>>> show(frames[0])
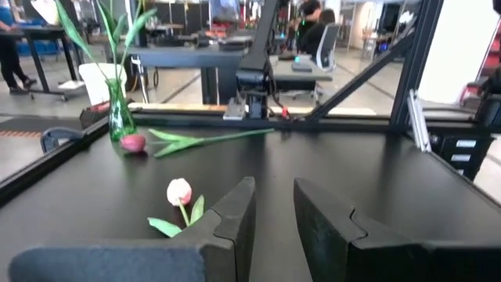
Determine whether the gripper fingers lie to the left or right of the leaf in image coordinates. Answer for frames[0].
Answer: right
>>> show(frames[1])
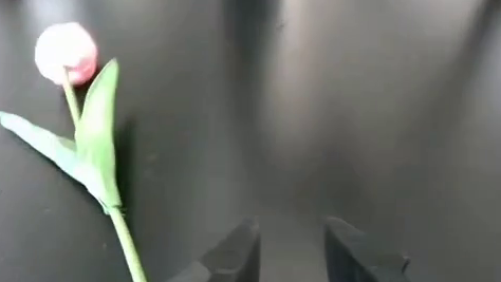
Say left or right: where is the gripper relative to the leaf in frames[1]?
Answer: right
